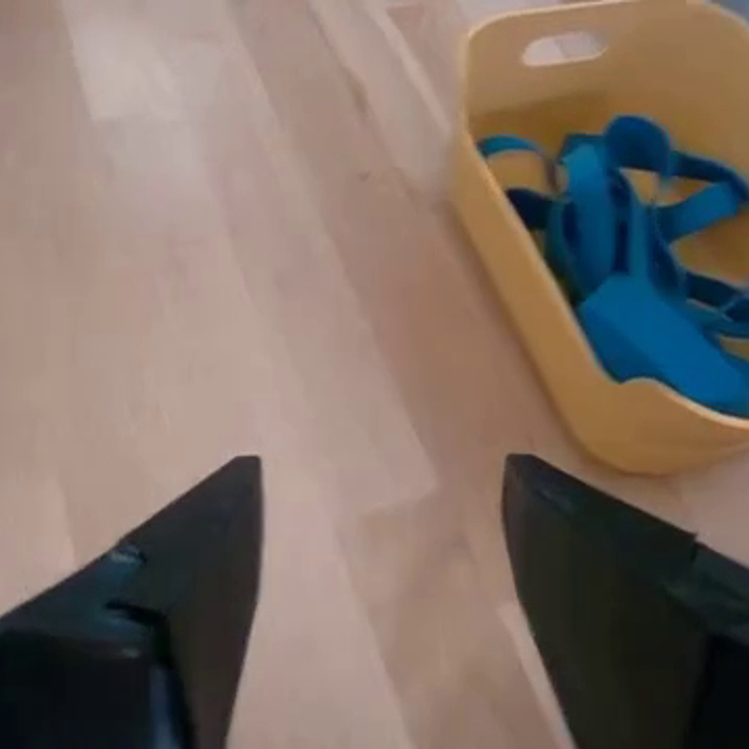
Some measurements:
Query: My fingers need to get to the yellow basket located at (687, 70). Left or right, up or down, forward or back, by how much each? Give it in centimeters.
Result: right 16.6 centimetres, up 7.8 centimetres and forward 25.6 centimetres
